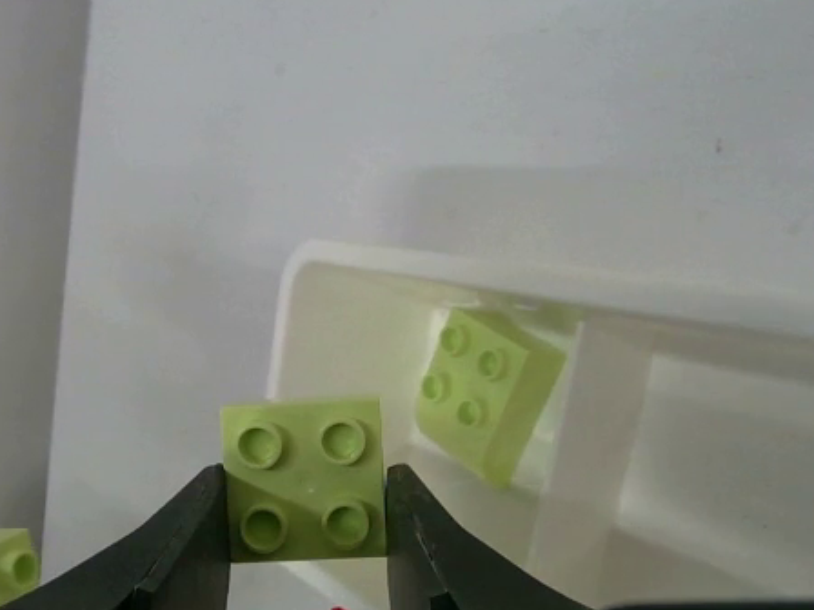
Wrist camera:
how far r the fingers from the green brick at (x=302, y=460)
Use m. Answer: Straight-line range from the fingertips to the green brick at (x=302, y=460): 0.01 m.
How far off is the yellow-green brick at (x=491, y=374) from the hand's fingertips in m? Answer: The Euclidean distance from the gripper fingertips to the yellow-green brick at (x=491, y=374) is 0.07 m.
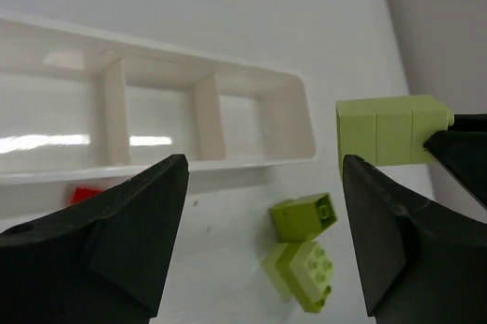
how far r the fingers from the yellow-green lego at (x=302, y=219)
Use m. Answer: Straight-line range from the fingertips to the yellow-green lego at (x=302, y=219): 0.23 m.
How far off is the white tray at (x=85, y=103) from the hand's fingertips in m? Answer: The Euclidean distance from the gripper fingertips to the white tray is 0.20 m.
